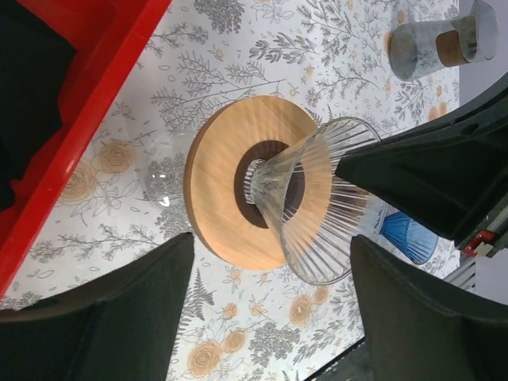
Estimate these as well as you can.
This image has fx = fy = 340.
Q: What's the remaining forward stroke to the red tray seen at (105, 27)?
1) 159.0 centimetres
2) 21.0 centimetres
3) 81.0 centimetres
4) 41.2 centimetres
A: 2) 21.0 centimetres
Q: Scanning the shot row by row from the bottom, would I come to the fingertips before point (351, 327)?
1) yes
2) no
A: 2) no
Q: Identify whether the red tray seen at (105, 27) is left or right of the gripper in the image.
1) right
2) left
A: 2) left
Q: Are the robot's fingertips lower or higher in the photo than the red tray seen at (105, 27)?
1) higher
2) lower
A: 2) lower
